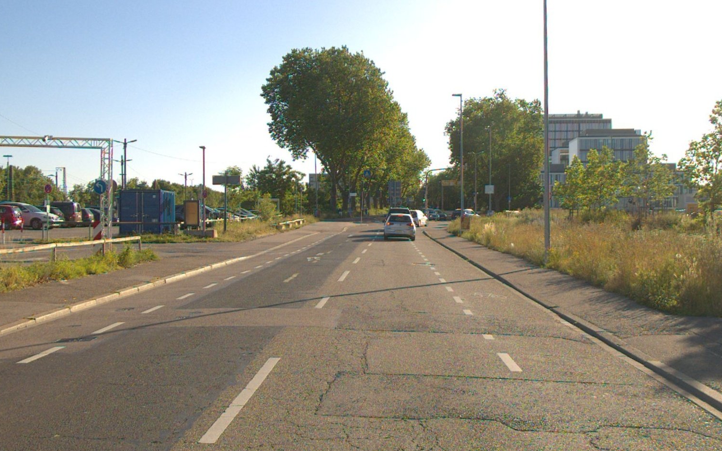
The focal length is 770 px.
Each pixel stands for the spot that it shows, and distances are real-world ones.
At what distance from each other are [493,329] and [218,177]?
3510 centimetres

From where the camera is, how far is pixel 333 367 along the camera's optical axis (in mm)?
7495

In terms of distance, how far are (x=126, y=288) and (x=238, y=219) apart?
3350 cm

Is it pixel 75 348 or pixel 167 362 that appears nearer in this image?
pixel 167 362

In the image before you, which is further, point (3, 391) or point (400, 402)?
point (3, 391)

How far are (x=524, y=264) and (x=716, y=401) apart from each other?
14.6 metres

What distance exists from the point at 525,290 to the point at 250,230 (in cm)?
3123

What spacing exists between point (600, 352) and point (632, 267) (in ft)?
21.6

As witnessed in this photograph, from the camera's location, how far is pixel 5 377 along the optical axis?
7.30m

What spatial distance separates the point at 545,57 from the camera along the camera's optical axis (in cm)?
2212

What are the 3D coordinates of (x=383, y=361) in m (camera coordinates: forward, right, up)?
(7.86, 0.23, -1.31)

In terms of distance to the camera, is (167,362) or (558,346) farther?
(558,346)

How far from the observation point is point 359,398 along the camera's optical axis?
251 inches

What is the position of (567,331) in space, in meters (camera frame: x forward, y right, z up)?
(10.13, 2.72, -1.33)

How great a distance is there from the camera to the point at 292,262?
21626 millimetres

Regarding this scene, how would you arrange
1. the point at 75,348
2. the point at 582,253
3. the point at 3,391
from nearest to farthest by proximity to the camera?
1. the point at 3,391
2. the point at 75,348
3. the point at 582,253

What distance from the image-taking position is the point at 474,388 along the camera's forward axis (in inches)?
261

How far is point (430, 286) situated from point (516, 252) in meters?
11.7

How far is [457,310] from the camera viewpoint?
1188 centimetres

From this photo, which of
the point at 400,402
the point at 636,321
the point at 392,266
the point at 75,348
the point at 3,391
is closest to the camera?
the point at 400,402

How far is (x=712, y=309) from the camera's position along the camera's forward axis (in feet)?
38.1

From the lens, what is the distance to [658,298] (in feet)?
41.5

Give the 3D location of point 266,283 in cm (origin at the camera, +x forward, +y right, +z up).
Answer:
(1570, -192, -111)
